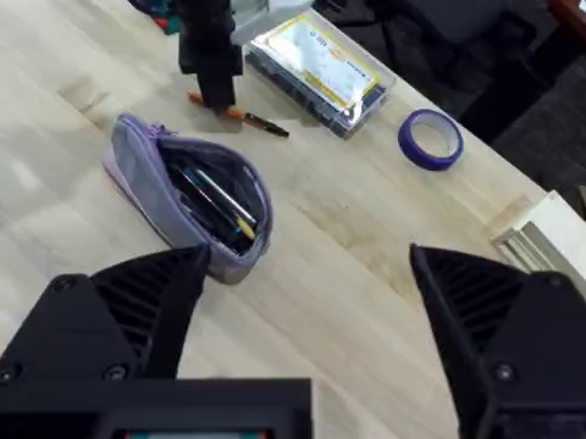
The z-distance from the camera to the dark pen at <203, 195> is 0.51 meters.
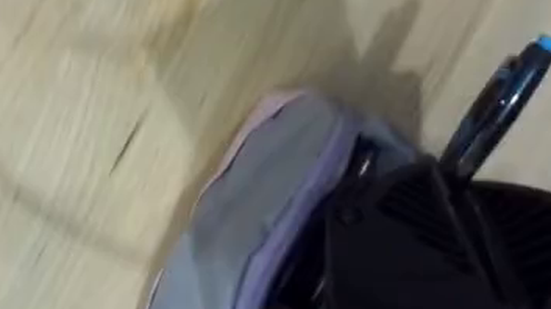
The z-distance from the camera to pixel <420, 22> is 0.30 meters.
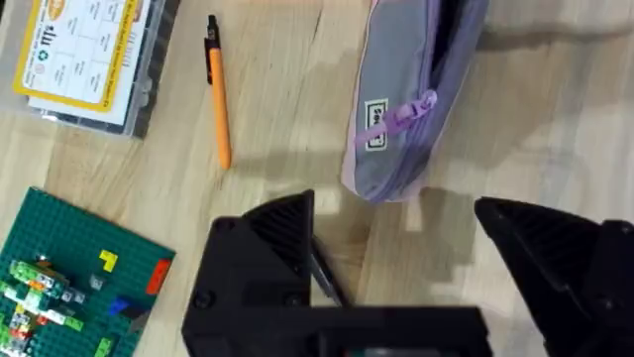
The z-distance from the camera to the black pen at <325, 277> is 0.32 meters.
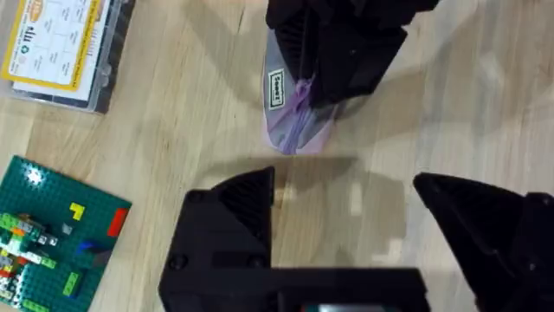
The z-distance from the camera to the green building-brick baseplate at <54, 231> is 0.37 meters.
